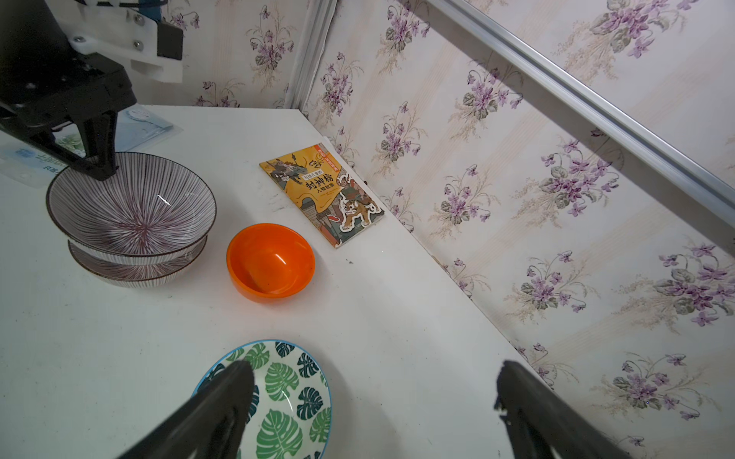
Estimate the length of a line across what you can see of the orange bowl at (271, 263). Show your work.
Actual size ≈ 10.3 cm
Opposite edges: (258, 224), (283, 297)
Size in the image = √((283 - 258)² + (297 - 224)²) = 77 px
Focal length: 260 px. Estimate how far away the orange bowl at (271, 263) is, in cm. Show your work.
Depth = focal length · actual size / size in the image = 260 · 10.3 / 77 = 34.8 cm
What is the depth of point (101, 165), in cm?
22.9
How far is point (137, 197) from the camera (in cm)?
26.5
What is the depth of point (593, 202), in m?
0.445
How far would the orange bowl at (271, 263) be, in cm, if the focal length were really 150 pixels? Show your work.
Depth = focal length · actual size / size in the image = 150 · 10.3 / 77 = 20.1 cm
